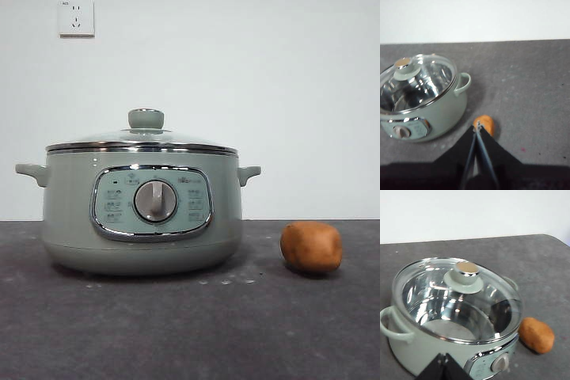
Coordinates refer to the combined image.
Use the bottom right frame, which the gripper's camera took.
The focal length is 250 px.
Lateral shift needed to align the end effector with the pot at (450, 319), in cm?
1.7 centimeters right
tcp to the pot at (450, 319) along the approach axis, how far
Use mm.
Approximately 420 millimeters
